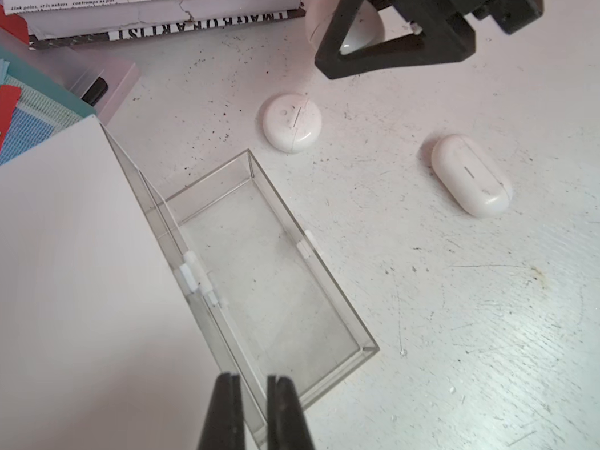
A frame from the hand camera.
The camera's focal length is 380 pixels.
From where this photo was taken, how far away is the spot at (578, 28) in m? Answer in a sentence.
The camera is 0.36m from the spot at (578, 28).
From where this photo was taken, how far away is the spot at (536, 245) in m? Answer in a sentence.
The camera is 0.30m from the spot at (536, 245).
From where this photo was taken, how far away is the spot at (554, 300) in m? Answer in a sentence.
The camera is 0.29m from the spot at (554, 300).
From where this photo was taken, how far away is the spot at (339, 411) in m? Answer in a sentence.
The camera is 0.27m from the spot at (339, 411).
From where this photo was taken, how far away is the spot at (345, 253) in m? Answer in a sentence.
The camera is 0.30m from the spot at (345, 253).
From where this photo was taken, how far away is the spot at (591, 61) in m? Answer in a sentence.
The camera is 0.35m from the spot at (591, 61).
